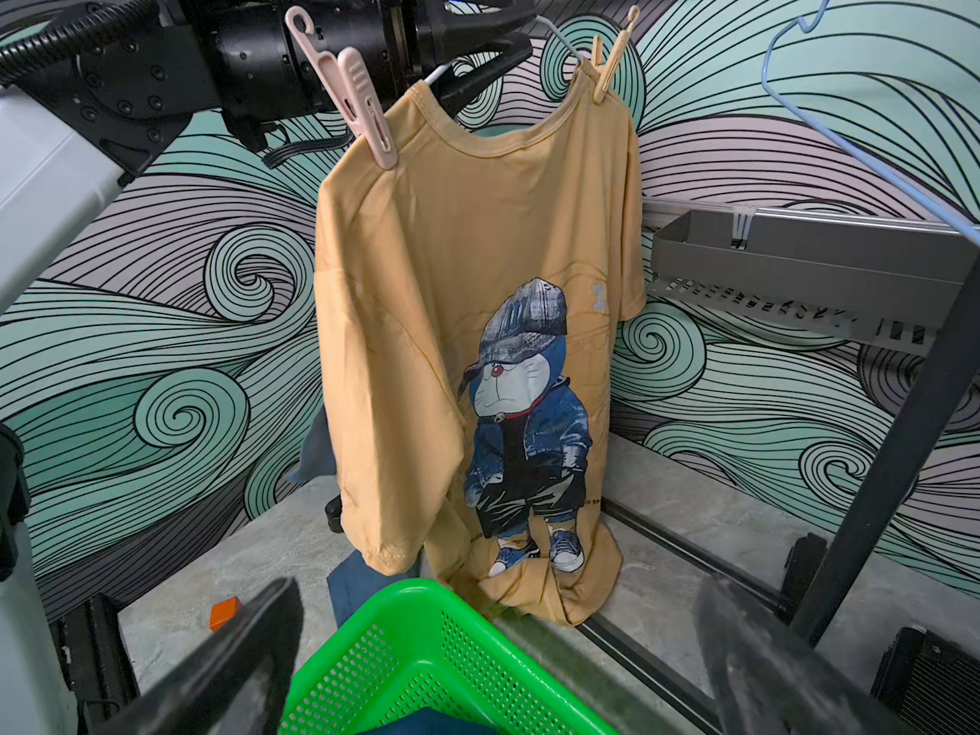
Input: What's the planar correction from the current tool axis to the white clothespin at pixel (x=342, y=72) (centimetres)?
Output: left 8.2, then up 11.9
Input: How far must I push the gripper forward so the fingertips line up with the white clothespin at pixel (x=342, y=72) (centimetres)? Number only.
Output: 19.9
